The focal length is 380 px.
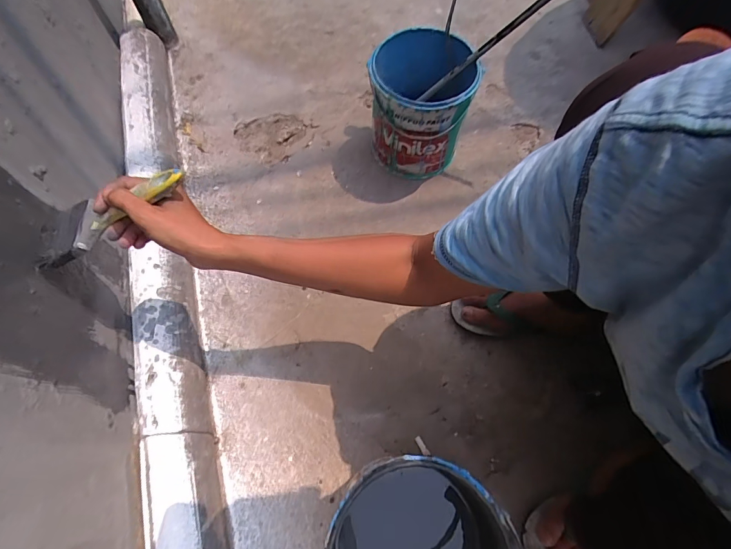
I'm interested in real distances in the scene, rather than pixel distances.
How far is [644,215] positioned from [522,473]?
0.478 m

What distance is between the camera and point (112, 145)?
2.241 feet

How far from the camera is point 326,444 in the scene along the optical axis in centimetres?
55.9

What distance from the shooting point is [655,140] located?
19.4cm

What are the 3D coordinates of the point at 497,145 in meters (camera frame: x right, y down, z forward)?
(0.284, -0.276, 0.811)

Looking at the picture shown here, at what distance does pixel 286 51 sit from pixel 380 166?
41.9cm

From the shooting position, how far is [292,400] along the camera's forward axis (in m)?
0.586

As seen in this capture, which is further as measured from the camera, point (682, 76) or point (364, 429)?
point (364, 429)

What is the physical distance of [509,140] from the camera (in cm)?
82.1

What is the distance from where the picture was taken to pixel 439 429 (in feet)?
1.910

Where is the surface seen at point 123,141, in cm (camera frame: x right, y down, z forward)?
(-45.2, -24.8, 71.5)

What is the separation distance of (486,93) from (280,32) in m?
0.534

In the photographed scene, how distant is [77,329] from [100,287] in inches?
3.63

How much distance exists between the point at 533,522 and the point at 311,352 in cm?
39.4

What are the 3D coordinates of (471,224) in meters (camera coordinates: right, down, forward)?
(0.089, -0.042, 0.317)

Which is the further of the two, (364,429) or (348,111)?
(348,111)

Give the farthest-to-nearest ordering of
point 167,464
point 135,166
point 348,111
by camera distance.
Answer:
1. point 348,111
2. point 135,166
3. point 167,464

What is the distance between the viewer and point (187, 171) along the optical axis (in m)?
0.775

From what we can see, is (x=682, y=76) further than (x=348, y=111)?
No

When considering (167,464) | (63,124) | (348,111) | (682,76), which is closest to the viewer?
(682,76)

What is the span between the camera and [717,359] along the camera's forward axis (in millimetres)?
220

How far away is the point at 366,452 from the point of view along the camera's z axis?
0.563 meters

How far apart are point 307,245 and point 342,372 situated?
0.894ft
